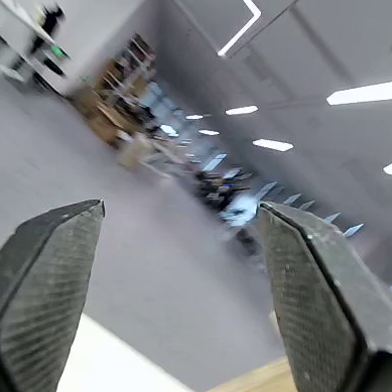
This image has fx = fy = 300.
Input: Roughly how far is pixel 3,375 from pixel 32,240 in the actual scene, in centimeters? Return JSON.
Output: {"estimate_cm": 2.6}
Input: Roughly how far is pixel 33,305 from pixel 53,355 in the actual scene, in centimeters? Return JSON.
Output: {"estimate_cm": 1.7}
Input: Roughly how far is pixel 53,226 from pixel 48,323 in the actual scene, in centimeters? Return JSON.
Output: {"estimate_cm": 2.1}
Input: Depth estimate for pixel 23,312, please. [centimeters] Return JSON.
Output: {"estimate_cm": 5.7}
